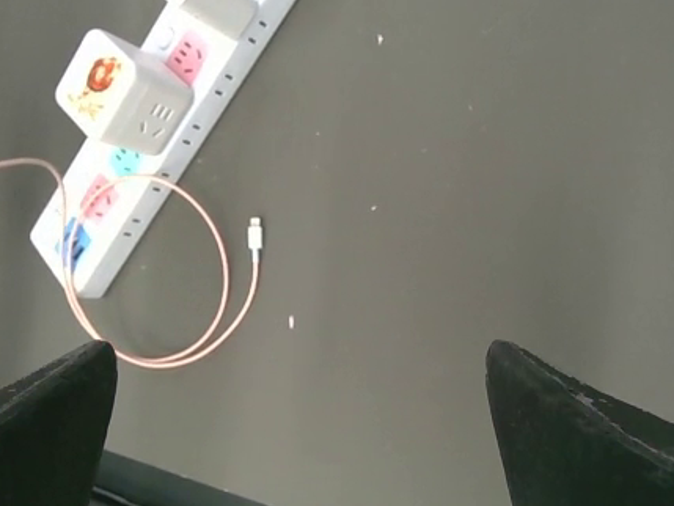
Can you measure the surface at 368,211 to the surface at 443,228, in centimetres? It comes to 5.0 cm.
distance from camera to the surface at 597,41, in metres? About 0.325 m.
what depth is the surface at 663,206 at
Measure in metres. It's about 0.301 m away.
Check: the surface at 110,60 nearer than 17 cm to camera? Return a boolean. false
